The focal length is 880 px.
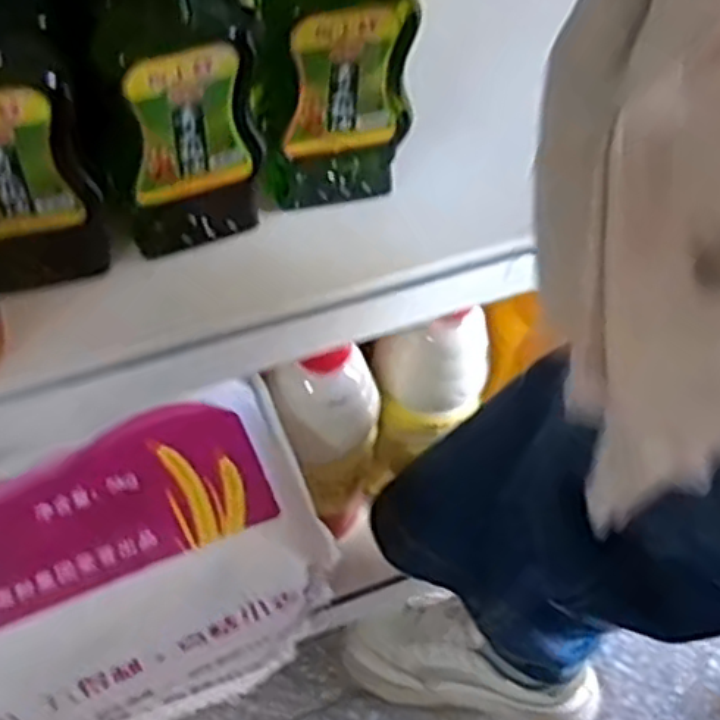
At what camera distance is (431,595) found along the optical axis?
2.744ft

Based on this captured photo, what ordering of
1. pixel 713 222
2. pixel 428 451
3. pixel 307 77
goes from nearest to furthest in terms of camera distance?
pixel 713 222, pixel 307 77, pixel 428 451

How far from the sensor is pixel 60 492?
52.7 cm

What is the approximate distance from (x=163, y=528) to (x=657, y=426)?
0.286 metres

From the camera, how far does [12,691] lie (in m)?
0.506

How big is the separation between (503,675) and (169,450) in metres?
0.400

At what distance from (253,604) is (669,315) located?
30.5 centimetres

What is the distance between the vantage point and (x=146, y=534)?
1.711 ft

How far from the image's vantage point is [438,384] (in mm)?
672

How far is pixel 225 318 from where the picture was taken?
0.502 m

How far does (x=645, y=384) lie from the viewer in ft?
1.357

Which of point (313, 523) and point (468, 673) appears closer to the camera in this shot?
point (313, 523)

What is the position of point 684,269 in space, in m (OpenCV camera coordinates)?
(0.144, -0.041, 0.395)

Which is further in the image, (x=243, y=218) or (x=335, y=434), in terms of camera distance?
(x=335, y=434)

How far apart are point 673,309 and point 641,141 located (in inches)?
3.01

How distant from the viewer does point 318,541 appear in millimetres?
557

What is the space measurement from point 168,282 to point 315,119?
12.3cm

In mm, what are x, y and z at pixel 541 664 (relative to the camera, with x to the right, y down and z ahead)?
(146, 245, 722)

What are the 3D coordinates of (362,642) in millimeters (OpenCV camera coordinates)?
(2, 265, 837)

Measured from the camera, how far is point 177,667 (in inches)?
22.41

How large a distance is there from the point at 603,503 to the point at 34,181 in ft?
1.084

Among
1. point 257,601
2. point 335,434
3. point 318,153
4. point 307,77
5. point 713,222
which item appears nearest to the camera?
point 713,222

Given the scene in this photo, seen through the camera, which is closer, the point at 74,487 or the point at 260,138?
the point at 260,138
